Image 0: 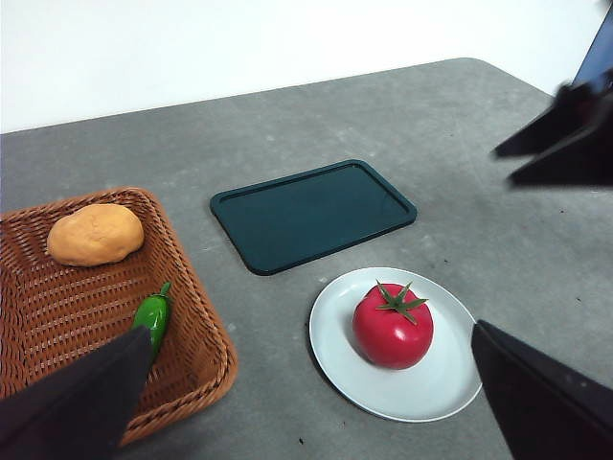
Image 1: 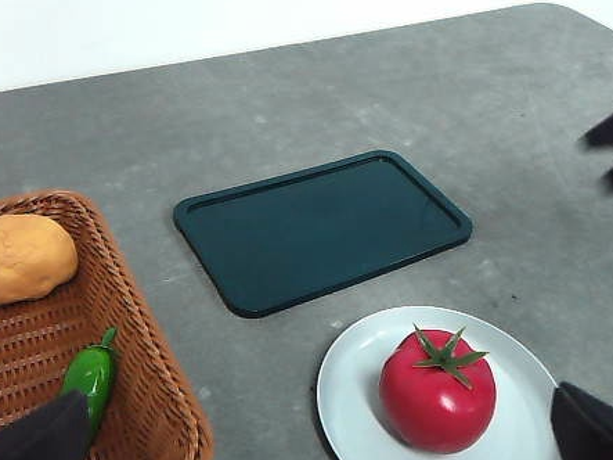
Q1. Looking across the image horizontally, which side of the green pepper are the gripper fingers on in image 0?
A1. Right.

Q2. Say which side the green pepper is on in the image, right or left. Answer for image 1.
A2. Left.

